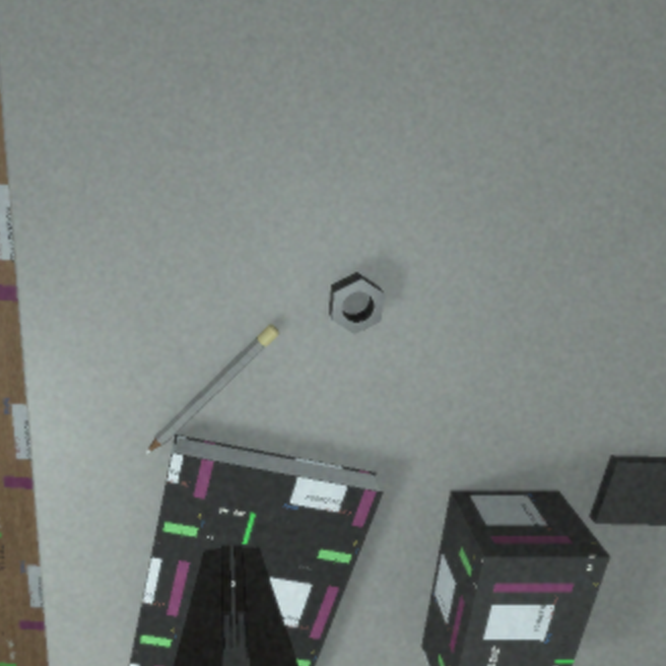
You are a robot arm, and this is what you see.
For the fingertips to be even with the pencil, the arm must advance 0.27 m.
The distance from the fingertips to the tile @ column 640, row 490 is 0.44 m.
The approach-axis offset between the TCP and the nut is 0.26 m.
